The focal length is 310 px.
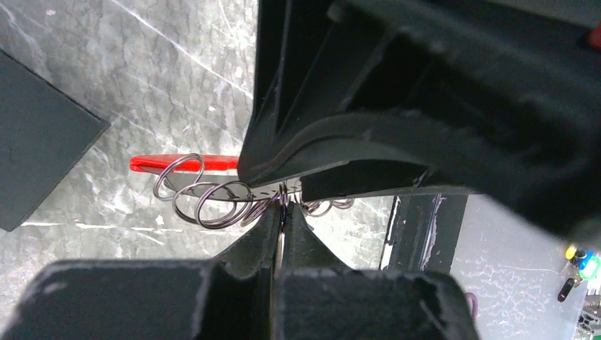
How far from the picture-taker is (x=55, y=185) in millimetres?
229

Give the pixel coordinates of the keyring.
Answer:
(212,205)

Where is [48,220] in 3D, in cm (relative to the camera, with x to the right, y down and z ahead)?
(-20.1, 3.9, 24.3)

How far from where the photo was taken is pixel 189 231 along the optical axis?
0.29m

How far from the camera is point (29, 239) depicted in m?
0.24

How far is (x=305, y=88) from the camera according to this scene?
88 millimetres

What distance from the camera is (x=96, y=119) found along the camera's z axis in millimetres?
223

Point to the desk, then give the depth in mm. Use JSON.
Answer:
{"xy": [141, 85], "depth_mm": 251}

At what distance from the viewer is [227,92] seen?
0.28m

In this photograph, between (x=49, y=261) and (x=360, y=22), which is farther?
(x=49, y=261)

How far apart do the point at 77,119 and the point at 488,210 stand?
489mm

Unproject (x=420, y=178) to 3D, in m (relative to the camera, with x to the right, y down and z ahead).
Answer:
(0.036, 0.002, 0.091)

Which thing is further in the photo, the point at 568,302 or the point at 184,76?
the point at 568,302

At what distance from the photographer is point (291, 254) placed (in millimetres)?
83

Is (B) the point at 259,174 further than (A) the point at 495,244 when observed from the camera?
No

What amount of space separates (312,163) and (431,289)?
0.05 meters

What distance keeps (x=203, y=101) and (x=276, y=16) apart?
0.635ft

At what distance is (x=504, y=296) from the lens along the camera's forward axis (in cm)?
48.3

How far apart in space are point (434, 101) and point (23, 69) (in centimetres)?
26.5
